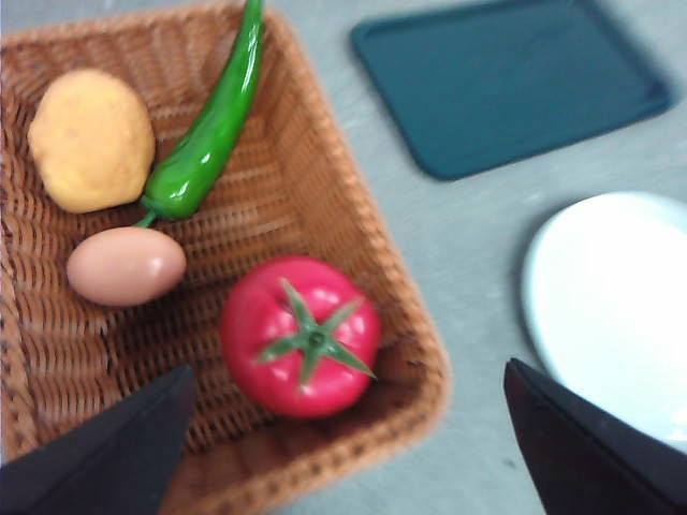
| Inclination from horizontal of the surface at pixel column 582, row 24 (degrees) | 1° |
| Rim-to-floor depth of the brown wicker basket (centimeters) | 5 centimetres |
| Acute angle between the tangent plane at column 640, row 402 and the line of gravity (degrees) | 88° |
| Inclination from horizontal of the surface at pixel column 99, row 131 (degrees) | 16° |
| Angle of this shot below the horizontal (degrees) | 65° |
